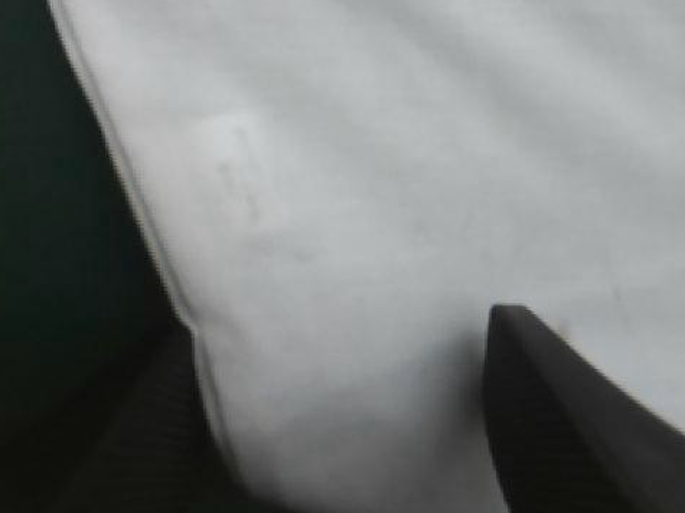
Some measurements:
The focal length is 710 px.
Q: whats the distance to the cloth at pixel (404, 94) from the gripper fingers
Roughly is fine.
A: 0.04 m.
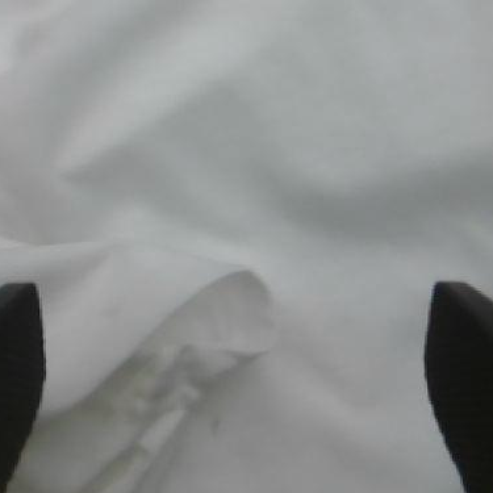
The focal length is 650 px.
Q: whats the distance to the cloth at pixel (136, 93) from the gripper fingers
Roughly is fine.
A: 0.11 m.
